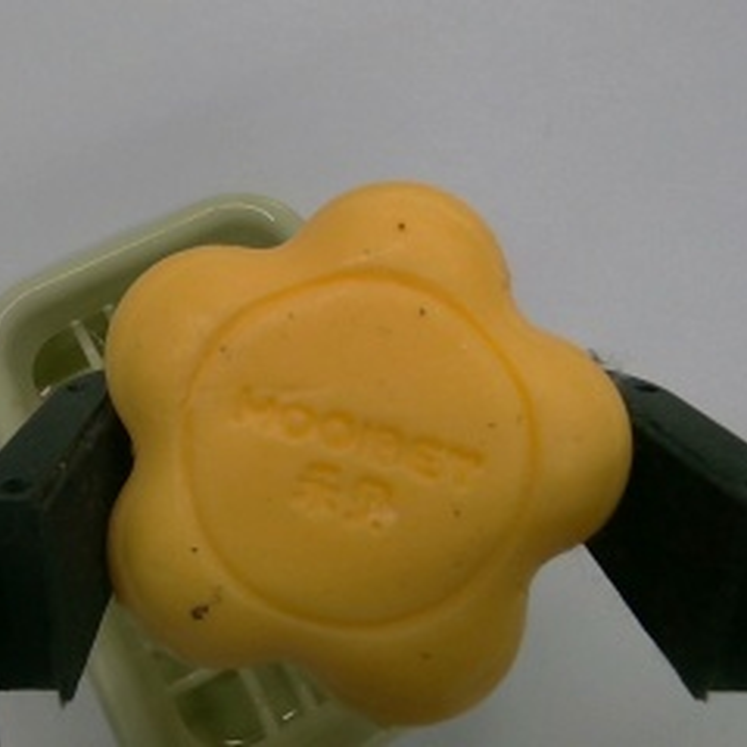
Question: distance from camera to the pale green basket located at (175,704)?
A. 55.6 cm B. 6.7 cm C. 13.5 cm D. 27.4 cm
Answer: C.

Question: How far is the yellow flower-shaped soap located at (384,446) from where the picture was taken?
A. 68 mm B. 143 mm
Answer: A.

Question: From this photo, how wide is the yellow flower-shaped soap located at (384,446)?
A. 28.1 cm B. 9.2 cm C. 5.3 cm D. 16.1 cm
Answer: C.

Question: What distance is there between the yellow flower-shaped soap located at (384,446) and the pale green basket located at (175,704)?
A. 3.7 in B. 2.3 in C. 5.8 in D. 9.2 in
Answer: A.

